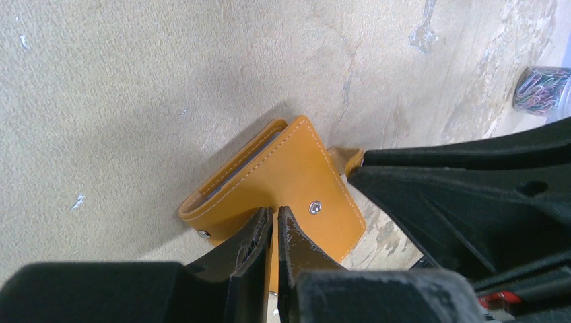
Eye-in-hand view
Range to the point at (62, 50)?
Estimated at 3.9 in.
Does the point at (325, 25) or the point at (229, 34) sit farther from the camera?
That would be the point at (325, 25).
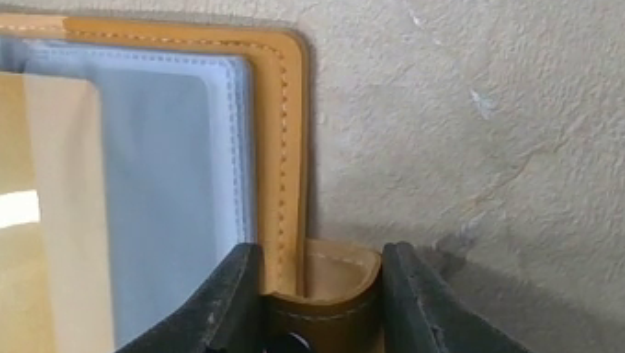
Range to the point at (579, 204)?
Estimated at 5.2 in.
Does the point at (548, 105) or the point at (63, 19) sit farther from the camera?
That would be the point at (63, 19).
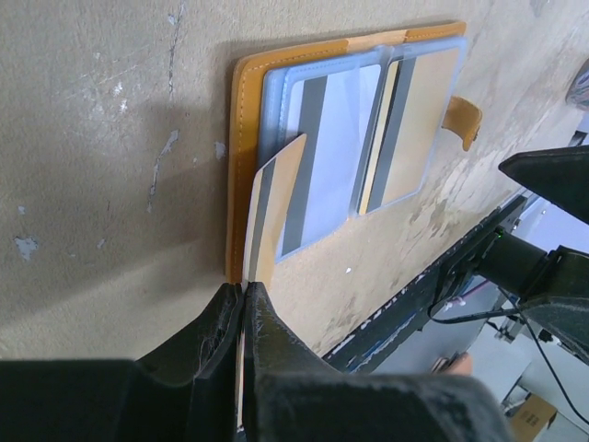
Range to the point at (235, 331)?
Estimated at 3.7 in.
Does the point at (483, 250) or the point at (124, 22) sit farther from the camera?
That would be the point at (483, 250).
